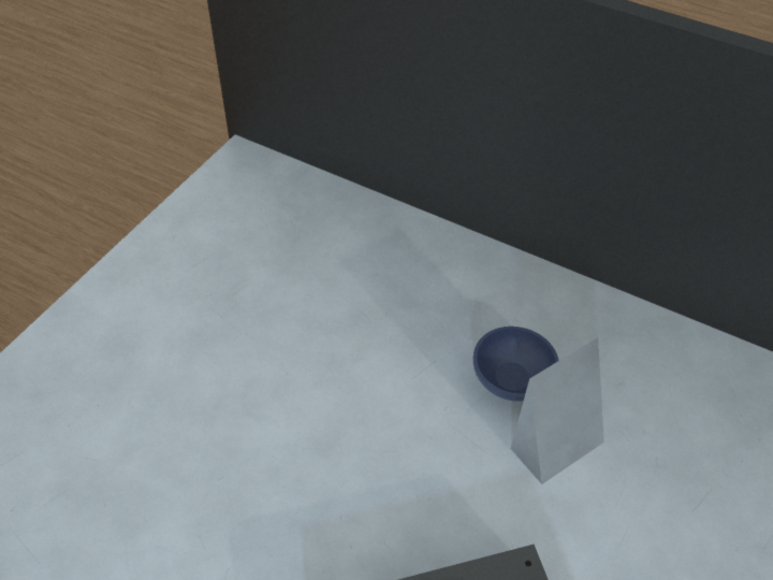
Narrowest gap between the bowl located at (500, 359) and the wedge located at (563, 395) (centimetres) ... 1.9 centimetres
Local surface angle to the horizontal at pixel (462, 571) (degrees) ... 0 degrees
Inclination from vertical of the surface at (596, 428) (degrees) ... 21 degrees
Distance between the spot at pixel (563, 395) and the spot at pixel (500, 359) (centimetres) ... 12.7 centimetres
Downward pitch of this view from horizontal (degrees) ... 50 degrees
